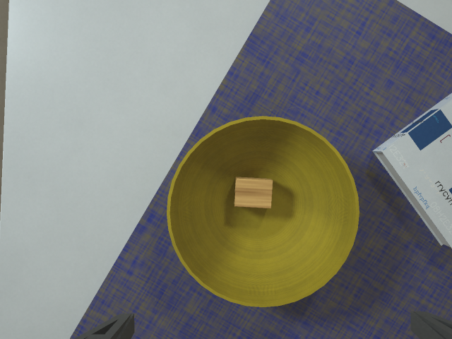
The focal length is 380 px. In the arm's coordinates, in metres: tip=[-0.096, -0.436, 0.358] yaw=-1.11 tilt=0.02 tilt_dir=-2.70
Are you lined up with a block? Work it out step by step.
Block: pixel (253, 192)
Going straight down, the gripper lands at: (241, 201)
Error right in the picture ~ 0.012 m
Error up in the picture ~ 0.009 m
Picture right, in the arm's axes = (cos(yaw), sin(yaw)) = (cos(-1.11), sin(-1.11)) = (0.445, -0.896)
Picture up, in the arm's axes = (-sin(yaw), cos(yaw)) = (0.896, 0.445)
Move = error right * picture right + error up * picture up = 0.012 * (0.445, -0.896) + 0.009 * (0.896, 0.445) = (0.013, -0.007) m
Goal = tip + move = (-0.096, -0.436) + (0.013, -0.007) = (-0.083, -0.443) m
Length of the move = sqrt(0.013**2 + (-0.007)**2) = 0.015 m
Lined up (within 0.02 m)? 0.015 < 0.02, so yes
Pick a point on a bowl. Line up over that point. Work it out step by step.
Bowl: pixel (260, 238)
Going straight down, the gripper lands at: (241, 201)
Error right in the picture ~ 0.022 m
Error up in the picture ~ -0.044 m
Picture right, in the arm's axes = (cos(yaw), sin(yaw)) = (cos(-1.11), sin(-1.11)) = (0.445, -0.896)
Picture up, in the arm's axes = (-sin(yaw), cos(yaw)) = (0.896, 0.445)
Move = error right * picture right + error up * picture up = 0.022 * (0.445, -0.896) + (-0.044) * (0.896, 0.445) = (-0.030, -0.039) m
Goal = tip + move = (-0.096, -0.436) + (-0.030, -0.039) = (-0.126, -0.475) m
Length of the move = sqrt((-0.030)**2 + (-0.039)**2) = 0.049 m
Already lined up (within 0.02 m)? 0.049 >= 0.02, so no
